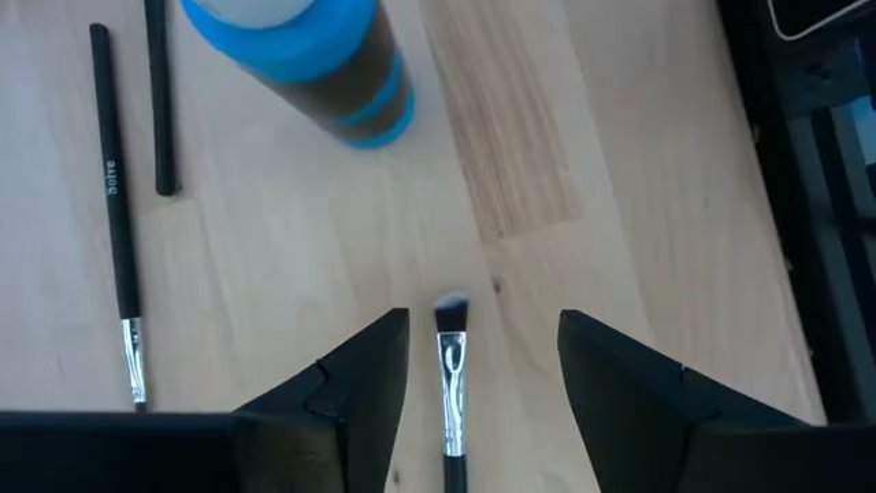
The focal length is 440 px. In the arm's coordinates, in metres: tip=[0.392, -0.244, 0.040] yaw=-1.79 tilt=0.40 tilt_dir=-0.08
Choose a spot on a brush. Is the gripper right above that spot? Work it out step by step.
Brush: pixel (452, 306)
Going straight down, the gripper lands at: (479, 312)
Gap right in the picture: about -0.010 m
Gap up in the picture: about 0.002 m
Picture right, in the arm's axes = (cos(yaw), sin(yaw)) = (cos(-1.79), sin(-1.79)) = (-0.217, -0.976)
Picture up, in the arm's axes = (-sin(yaw), cos(yaw)) = (0.976, -0.217)
Move = gap right * picture right + gap up * picture up = -0.010 * (-0.217, -0.976) + 0.002 * (0.976, -0.217) = (0.004, 0.009) m
Target = tip + move = (0.392, -0.244) + (0.004, 0.009) = (0.396, -0.235) m
Distance to move = sqrt(0.004^2 + 0.009^2) = 0.010 m
Lined up (within 0.02 m)? 0.010 < 0.02, so yes
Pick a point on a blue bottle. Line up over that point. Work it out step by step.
Blue bottle: pixel (315, 47)
Going straight down, the gripper lands at: (479, 312)
Gap right in the picture: about -0.030 m
Gap up in the picture: about 0.053 m
Picture right, in the arm's axes = (cos(yaw), sin(yaw)) = (cos(-1.79), sin(-1.79)) = (-0.217, -0.976)
Picture up, in the arm's axes = (-sin(yaw), cos(yaw)) = (0.976, -0.217)
Move = gap right * picture right + gap up * picture up = -0.030 * (-0.217, -0.976) + 0.053 * (0.976, -0.217) = (0.058, 0.018) m
Target = tip + move = (0.392, -0.244) + (0.058, 0.018) = (0.450, -0.226) m
Distance to move = sqrt(0.058^2 + 0.018^2) = 0.061 m
Lined up to begin with (within 0.02 m)? 0.061 >= 0.02, so no
